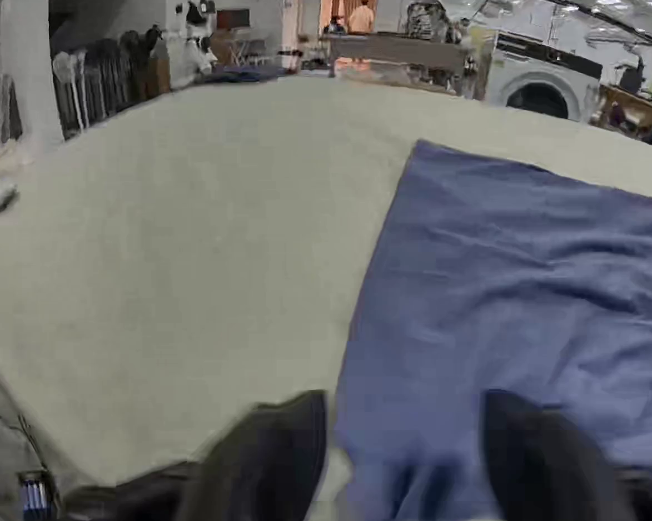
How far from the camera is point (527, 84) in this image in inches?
46.37

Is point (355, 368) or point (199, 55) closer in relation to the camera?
point (355, 368)

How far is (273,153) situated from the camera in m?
0.44

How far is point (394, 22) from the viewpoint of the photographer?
490.1 cm

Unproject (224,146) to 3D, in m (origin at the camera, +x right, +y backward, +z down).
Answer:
(-0.165, -0.468, -0.173)

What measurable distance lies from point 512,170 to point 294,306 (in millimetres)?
348

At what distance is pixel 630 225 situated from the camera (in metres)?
0.29

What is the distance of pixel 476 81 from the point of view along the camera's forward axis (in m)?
1.39

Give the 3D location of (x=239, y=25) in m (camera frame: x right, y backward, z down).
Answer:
(-1.756, -4.485, -4.005)

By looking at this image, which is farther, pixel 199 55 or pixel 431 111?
pixel 199 55

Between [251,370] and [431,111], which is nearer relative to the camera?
[251,370]

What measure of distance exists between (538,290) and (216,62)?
13.710ft

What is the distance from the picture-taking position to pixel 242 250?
0.931 ft

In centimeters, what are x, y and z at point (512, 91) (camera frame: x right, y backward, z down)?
(88.3, -123.4, -85.7)

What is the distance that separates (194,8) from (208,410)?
4.12 metres

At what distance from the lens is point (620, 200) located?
0.32 metres

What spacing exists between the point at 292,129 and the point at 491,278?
416mm

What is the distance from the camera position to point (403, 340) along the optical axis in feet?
0.67

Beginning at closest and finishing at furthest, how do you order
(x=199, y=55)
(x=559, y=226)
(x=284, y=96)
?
(x=559, y=226) → (x=284, y=96) → (x=199, y=55)

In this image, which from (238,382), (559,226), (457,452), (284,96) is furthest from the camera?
(284,96)

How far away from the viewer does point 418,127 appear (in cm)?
55.1

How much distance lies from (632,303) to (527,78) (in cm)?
150.6

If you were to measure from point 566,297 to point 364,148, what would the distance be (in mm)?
343
